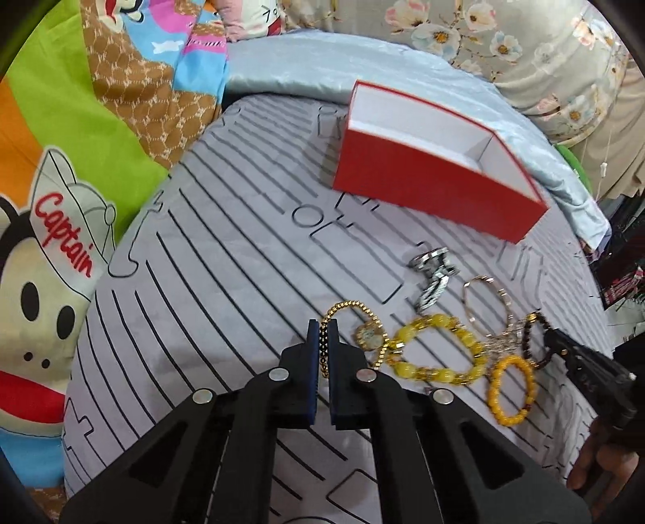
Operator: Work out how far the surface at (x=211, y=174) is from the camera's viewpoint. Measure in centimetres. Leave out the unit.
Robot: 21.2
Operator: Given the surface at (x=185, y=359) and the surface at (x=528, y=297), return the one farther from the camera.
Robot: surface at (x=528, y=297)
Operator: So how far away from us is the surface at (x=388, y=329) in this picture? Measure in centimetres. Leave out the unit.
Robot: 15.9
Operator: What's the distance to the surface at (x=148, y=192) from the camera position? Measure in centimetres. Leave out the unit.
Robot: 21.3
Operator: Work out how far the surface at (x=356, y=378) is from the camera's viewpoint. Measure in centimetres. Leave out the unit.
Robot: 7.6
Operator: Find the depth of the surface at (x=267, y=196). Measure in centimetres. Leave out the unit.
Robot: 20.5
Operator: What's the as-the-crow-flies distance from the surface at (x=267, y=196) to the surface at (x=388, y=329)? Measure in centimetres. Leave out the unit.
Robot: 14.4
